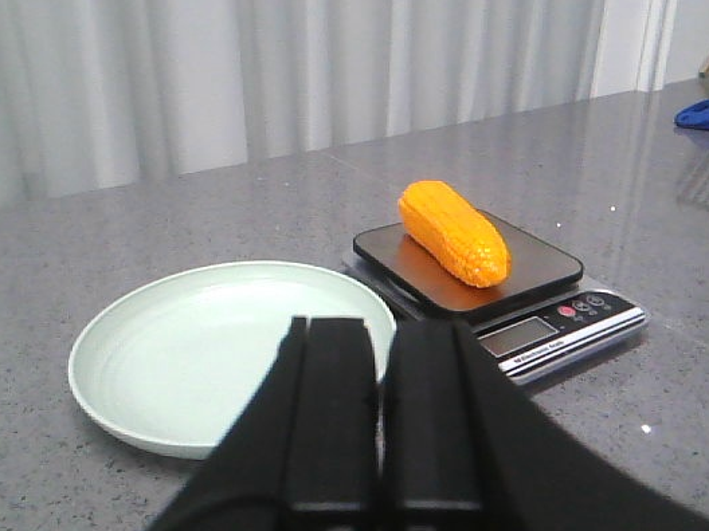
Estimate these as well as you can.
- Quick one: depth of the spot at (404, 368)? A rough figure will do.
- Approx. 10 cm.
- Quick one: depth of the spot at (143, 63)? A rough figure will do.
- Approx. 73 cm.
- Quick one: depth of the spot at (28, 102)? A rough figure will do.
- Approx. 70 cm.
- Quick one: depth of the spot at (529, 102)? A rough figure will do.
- Approx. 105 cm.
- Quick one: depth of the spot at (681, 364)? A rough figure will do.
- Approx. 44 cm.
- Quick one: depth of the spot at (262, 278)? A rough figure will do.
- Approx. 51 cm.
